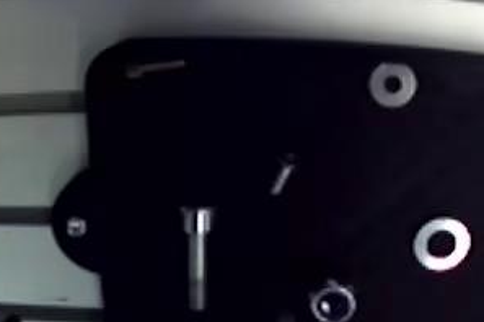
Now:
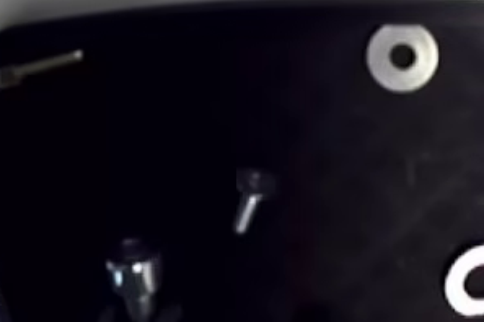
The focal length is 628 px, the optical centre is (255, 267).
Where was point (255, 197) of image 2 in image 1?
[289, 168]
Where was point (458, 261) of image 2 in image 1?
[424, 227]
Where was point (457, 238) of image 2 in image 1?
[423, 211]
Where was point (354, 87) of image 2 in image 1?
[358, 102]
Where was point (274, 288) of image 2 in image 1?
[294, 238]
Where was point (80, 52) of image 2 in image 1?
[183, 61]
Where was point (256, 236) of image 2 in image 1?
[284, 198]
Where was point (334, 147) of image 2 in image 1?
[343, 141]
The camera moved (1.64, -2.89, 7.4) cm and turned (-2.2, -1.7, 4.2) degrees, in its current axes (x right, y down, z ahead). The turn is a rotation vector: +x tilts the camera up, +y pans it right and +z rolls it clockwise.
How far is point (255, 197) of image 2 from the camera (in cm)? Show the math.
Match in image 1: (289, 168)
Lens distortion: small
Corrected for the turn = (289, 168) rotated by (2.2, 1.7, -4.2) degrees = (300, 140)
Parallax in y = 140 − 197 = -57 px
Pixels from centre = 140 − 267 = -127 px
Depth = (focal length × move down − pixels from centre × move ahead) / parallax = (628 × (-2.89) − (-127) × 7.4) / (-57) = (-1814.92 − (-939.8)) / (-57) = -875.12 / (-57) = 15.4 cm
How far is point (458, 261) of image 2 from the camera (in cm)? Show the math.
Match in image 1: (424, 227)
Lens distortion: too large to triangulate
Depth ≈ 17.1 cm
